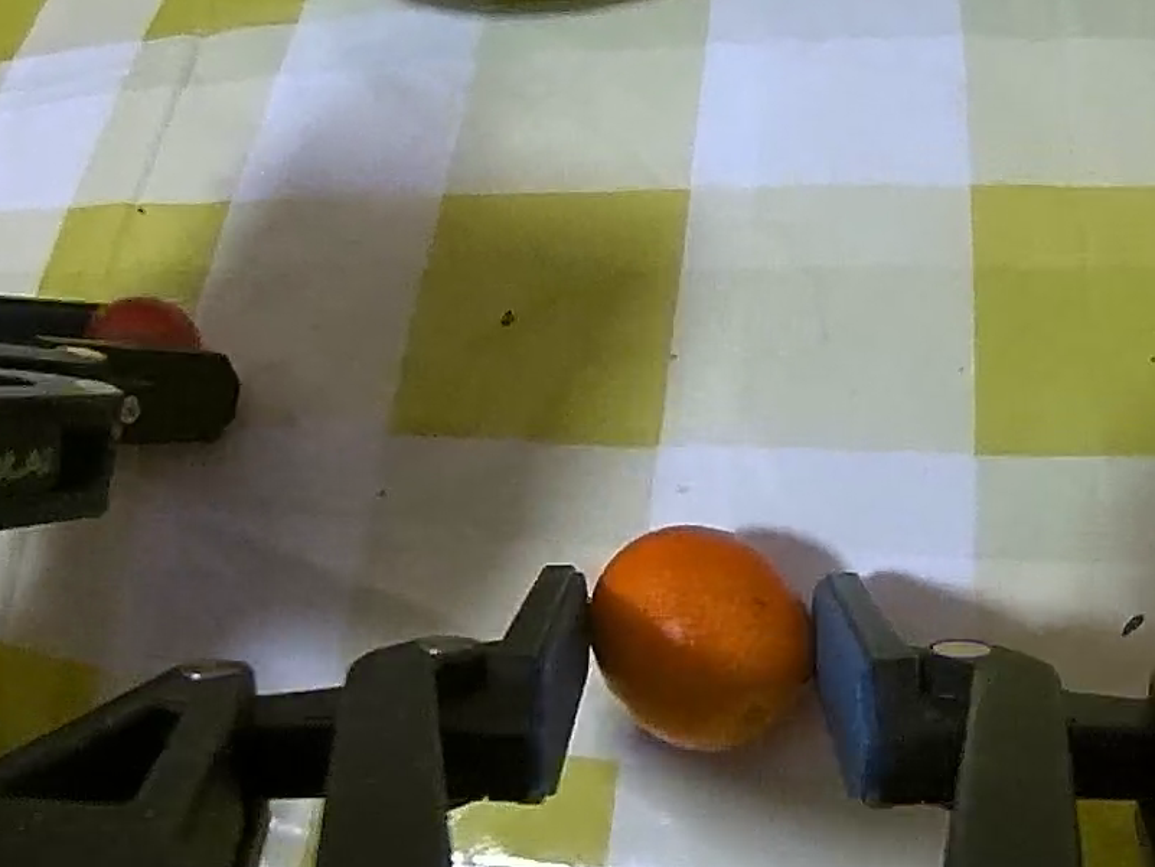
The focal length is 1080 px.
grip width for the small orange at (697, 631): 1.1 inches
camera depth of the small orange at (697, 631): 5.3 inches
